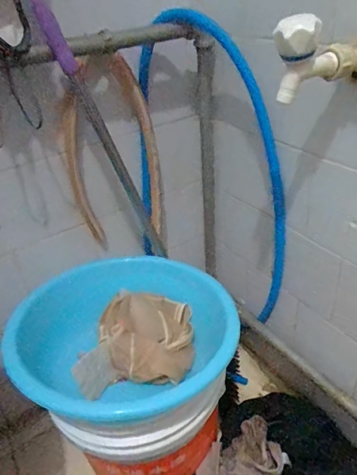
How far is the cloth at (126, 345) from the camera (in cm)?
62.6
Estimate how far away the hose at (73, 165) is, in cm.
68.3
